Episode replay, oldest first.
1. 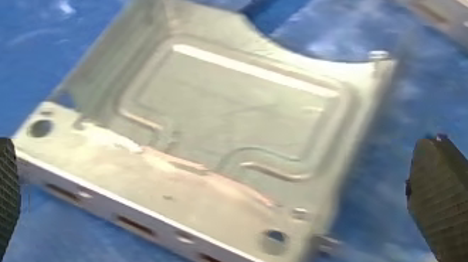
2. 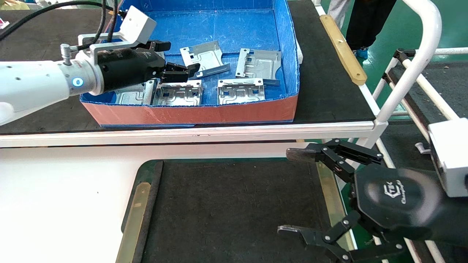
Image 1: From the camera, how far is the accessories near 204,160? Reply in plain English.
Approximately 22.4cm.
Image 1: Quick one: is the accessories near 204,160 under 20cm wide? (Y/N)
Y
